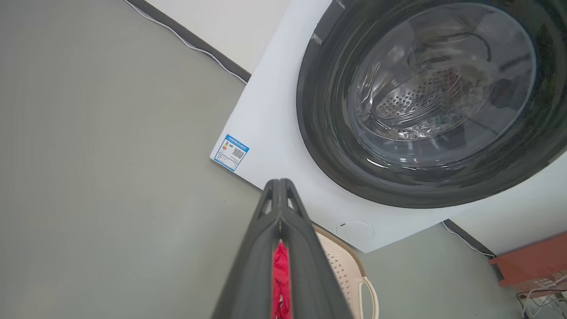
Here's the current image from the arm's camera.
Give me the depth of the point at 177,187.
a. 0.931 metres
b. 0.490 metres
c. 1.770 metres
b
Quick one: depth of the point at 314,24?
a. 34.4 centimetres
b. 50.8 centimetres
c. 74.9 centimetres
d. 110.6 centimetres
a
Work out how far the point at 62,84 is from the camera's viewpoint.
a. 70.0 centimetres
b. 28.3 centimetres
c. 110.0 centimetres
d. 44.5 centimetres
d
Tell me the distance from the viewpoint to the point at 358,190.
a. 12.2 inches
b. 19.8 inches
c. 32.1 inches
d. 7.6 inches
b
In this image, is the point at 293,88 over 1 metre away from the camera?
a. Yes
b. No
b
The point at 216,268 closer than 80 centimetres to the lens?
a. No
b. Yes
b
